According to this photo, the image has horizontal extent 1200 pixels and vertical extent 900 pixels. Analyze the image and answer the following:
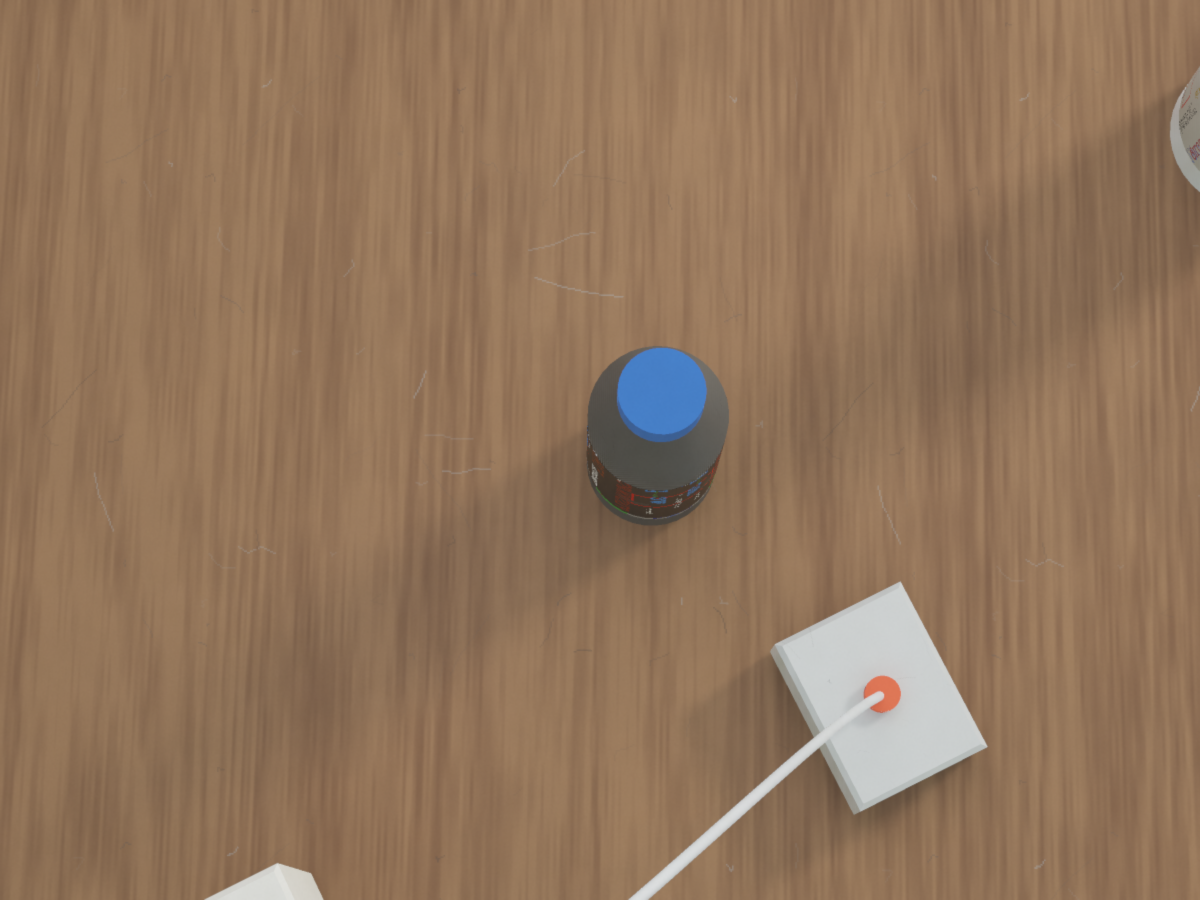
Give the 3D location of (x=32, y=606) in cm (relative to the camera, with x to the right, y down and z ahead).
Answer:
(-21.6, 6.0, 94.5)

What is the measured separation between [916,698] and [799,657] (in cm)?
4.6

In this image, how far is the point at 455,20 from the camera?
0.993 meters

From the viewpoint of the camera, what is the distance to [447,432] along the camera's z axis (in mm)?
960

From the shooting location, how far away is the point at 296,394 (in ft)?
3.156

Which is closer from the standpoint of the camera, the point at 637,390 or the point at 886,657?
the point at 637,390

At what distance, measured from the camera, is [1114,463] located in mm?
960

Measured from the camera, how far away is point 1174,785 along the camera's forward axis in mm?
935

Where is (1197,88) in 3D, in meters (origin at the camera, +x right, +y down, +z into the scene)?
(0.227, -0.138, 0.943)

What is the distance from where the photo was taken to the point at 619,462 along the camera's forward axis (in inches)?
34.09

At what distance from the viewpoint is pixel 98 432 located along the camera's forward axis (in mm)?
958

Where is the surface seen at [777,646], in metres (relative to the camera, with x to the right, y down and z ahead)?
(0.066, 0.073, 0.919)

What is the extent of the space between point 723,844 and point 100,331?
1.022 feet

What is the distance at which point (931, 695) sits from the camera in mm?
915

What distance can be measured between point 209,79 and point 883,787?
15.10 inches

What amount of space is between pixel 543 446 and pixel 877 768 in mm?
178

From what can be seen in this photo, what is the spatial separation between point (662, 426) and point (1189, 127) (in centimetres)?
26.7

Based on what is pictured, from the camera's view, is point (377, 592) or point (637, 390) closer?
point (637, 390)

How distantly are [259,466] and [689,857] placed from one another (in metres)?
0.326

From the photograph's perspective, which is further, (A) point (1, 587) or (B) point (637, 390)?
(A) point (1, 587)

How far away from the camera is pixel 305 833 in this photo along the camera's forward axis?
929 mm
